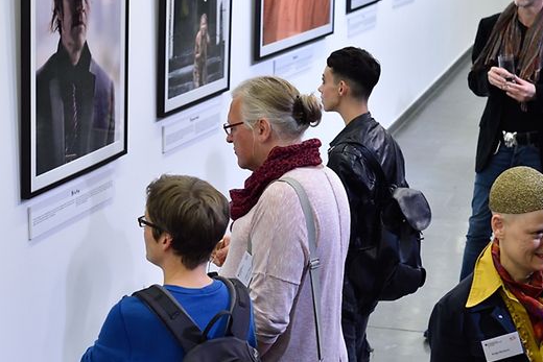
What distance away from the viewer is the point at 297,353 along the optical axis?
400 cm

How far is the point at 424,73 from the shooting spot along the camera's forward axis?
14.2m

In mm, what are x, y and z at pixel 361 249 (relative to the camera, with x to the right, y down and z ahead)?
(367, 280, 4788)

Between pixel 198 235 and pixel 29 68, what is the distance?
5.38 ft

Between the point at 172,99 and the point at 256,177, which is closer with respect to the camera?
the point at 256,177

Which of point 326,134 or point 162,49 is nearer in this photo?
point 162,49

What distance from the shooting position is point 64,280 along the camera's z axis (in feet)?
17.3

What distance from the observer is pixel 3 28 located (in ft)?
14.8

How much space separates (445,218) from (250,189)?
5.96 m

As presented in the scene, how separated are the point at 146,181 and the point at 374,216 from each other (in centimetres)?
165

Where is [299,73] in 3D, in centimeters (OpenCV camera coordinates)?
(20, -79, 858)

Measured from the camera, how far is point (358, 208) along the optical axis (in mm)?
4756

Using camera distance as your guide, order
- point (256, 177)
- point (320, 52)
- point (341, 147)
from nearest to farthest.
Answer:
point (256, 177), point (341, 147), point (320, 52)

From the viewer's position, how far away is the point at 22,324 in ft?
16.1

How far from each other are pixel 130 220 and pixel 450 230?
13.6ft

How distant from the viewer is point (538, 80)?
6.39m

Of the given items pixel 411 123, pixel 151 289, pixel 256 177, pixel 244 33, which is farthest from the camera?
pixel 411 123

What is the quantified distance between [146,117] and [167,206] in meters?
2.67

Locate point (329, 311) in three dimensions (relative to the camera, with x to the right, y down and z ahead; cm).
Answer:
(20, 45, 406)

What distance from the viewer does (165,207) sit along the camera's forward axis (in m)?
3.32

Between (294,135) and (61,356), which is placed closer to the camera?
(294,135)

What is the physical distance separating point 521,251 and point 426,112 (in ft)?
34.5

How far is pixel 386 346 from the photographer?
7.15 meters
